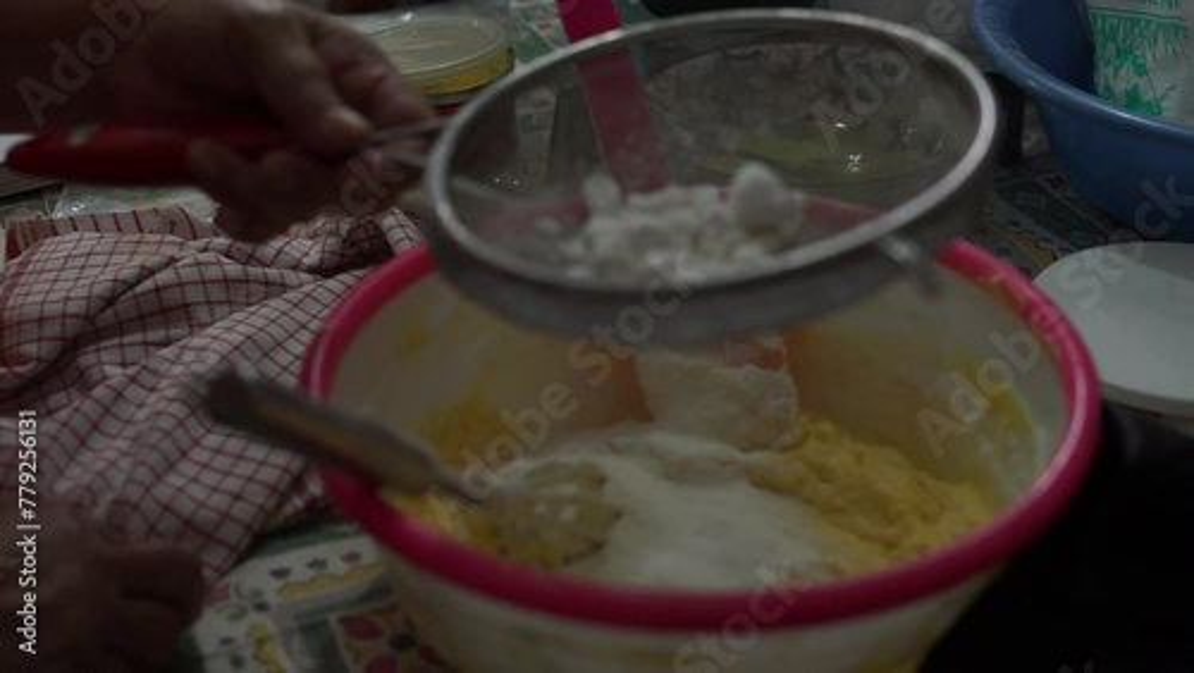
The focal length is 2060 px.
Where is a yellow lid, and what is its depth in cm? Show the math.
Position in the image: (447, 51)
Opposite edges: (371, 36), (512, 56)
Size in pixels = sqrt((512 - 371)^2 + (56 - 36)^2) = 142 px
Real size ≈ 8.9 cm
Depth = focal length * real size / size in pixels = 2060 * 8.9 / 142 = 129.1 cm
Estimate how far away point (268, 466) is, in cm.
91.9
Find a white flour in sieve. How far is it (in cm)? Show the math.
Position in the image: (679, 227)
Opposite edges: (540, 249), (805, 211)
Size in pixels = sqrt((805 - 540)^2 + (249 - 211)^2) = 268 px
Real size ≈ 9.8 cm
Depth = focal length * real size / size in pixels = 2060 * 9.8 / 268 = 75.3 cm
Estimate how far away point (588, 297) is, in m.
0.72
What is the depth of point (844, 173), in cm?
94.5
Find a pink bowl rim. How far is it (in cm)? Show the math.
Position in the image: (746, 600)
Opposite edges: (337, 499), (1082, 478)
Size in pixels = sqrt((1082 - 337)^2 + (499 - 478)^2) = 745 px
Real size ≈ 26.3 cm
Depth = focal length * real size / size in pixels = 2060 * 26.3 / 745 = 72.7 cm
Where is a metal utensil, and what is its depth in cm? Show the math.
Position in the image: (419, 471)
Opposite edges: (204, 394), (605, 538)
Size in pixels = sqrt((605 - 204)^2 + (538 - 394)^2) = 426 px
Real size ≈ 16.2 cm
Depth = focal length * real size / size in pixels = 2060 * 16.2 / 426 = 78.3 cm
